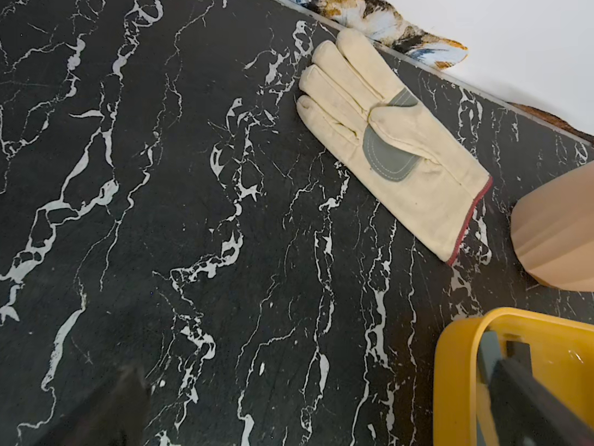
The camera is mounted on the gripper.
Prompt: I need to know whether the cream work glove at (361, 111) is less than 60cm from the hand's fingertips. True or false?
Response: true

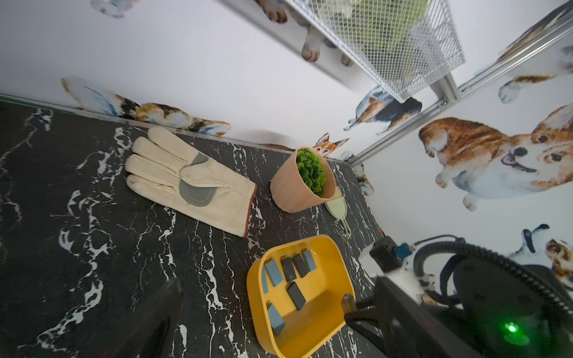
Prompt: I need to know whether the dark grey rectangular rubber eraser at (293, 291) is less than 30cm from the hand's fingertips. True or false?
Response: false

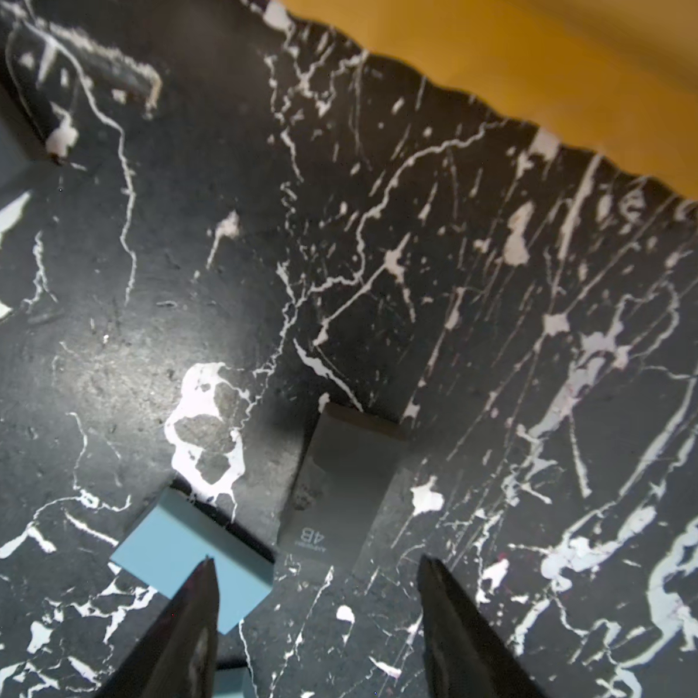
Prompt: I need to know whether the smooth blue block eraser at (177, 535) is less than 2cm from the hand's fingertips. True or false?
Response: false

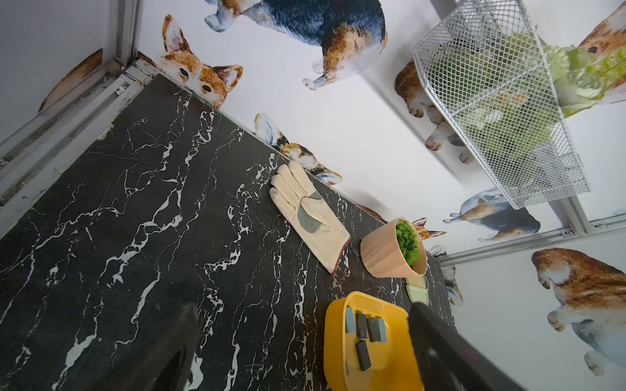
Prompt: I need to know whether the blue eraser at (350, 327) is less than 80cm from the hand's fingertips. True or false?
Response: true

